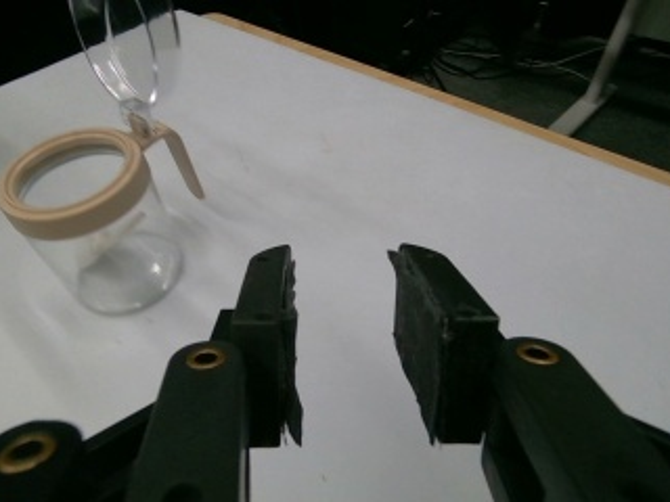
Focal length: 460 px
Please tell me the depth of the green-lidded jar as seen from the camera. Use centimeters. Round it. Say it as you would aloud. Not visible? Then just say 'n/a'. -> n/a
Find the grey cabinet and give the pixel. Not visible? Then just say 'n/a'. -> n/a
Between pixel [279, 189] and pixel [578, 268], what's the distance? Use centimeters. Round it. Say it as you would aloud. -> twenty-two centimetres
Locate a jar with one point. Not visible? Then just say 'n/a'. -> [99, 224]
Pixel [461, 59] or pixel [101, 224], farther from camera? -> pixel [461, 59]
